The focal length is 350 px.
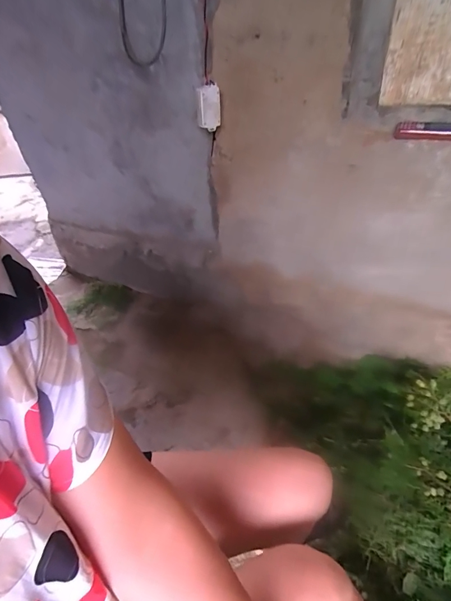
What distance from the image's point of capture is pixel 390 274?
93.2 cm

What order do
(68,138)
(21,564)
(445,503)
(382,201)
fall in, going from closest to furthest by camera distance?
(21,564), (445,503), (382,201), (68,138)

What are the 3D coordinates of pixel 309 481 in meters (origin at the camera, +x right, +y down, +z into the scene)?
(0.103, 0.220, 0.428)

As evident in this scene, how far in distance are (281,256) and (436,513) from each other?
2.313 feet

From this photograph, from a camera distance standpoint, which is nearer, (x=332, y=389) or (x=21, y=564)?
(x=21, y=564)

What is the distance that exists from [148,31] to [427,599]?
51.31 inches

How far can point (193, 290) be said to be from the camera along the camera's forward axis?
1.27m

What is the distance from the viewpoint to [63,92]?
1067 millimetres

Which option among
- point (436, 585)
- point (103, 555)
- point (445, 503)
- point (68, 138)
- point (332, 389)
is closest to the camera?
point (103, 555)

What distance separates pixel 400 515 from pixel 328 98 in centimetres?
89.7

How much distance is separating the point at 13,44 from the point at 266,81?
788 mm

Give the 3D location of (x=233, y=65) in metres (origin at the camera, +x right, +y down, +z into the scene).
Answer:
(0.019, -0.548, 0.823)

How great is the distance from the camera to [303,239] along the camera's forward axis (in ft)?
3.30

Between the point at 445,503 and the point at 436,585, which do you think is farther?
the point at 445,503

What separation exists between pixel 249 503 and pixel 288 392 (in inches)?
24.54

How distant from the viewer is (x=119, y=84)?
97.7 cm

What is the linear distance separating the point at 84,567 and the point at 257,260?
91.5 cm

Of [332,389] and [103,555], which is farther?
[332,389]

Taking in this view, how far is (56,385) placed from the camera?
23.9cm

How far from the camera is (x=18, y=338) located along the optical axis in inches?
8.64

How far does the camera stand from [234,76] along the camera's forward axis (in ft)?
2.72

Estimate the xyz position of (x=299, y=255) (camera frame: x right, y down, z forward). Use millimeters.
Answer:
(216, -130, 1030)

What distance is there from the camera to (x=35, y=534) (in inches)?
8.49
